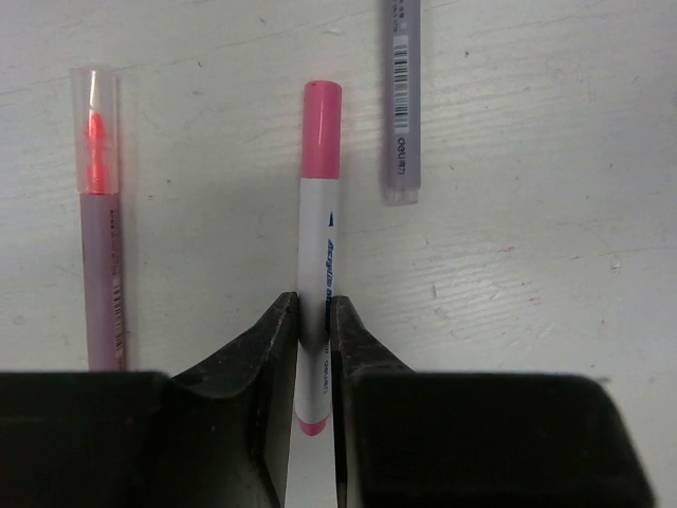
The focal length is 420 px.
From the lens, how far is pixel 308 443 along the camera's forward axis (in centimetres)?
16.4

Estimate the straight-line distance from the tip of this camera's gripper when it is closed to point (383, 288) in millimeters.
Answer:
25

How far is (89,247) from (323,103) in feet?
0.305

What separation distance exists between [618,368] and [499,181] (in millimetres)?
87

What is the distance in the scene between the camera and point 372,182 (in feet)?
0.472

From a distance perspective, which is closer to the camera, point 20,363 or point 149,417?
point 149,417

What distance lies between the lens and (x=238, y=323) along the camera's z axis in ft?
0.506

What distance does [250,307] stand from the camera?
6.03 inches

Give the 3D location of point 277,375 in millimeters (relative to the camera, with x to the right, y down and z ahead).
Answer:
(-11, 24, 86)

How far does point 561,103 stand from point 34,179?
18.4 centimetres

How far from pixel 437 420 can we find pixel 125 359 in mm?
154

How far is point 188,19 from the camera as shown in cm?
13.5

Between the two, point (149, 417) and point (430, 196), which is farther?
point (430, 196)

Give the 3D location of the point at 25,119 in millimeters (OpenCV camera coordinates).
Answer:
(-105, -48, 141)

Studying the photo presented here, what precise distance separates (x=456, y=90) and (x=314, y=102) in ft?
0.158

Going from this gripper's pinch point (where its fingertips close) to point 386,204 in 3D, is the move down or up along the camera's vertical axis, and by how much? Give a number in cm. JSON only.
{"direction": "up", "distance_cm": 3.5}

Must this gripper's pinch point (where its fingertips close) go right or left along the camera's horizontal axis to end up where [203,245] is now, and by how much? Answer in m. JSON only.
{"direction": "left", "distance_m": 0.040}

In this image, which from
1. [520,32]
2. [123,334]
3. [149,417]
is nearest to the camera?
[149,417]

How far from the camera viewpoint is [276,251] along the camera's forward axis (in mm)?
149

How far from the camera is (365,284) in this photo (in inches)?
5.95

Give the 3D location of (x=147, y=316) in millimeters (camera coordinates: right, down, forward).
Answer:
(-68, 22, 154)

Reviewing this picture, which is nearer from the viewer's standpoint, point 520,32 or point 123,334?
point 520,32

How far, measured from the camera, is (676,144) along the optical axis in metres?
0.141

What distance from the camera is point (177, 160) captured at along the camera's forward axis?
0.470ft

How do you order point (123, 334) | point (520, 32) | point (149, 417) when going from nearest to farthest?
1. point (149, 417)
2. point (520, 32)
3. point (123, 334)

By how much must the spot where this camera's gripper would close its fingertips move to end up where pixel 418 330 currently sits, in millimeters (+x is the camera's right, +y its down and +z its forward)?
(38, 10, 5)

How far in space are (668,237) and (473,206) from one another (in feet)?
0.235
